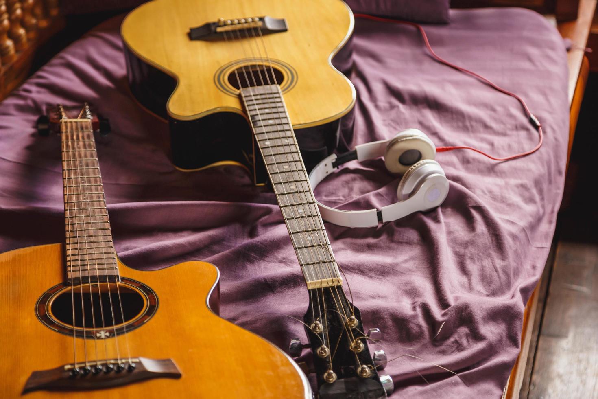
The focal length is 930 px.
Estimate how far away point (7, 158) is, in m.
1.609
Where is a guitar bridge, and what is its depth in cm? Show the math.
Position in the image: (100, 374)
Edge pixels: (25, 383), (175, 366)
Size in pixels = sqrt((175 - 25)^2 + (383 - 366)^2) = 151 px
Physical size ≈ 18.9 cm
Depth = focal length * physical size / size in pixels = 930 * 18.9 / 151 = 116.4 cm
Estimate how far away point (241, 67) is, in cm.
172.5
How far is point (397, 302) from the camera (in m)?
1.368
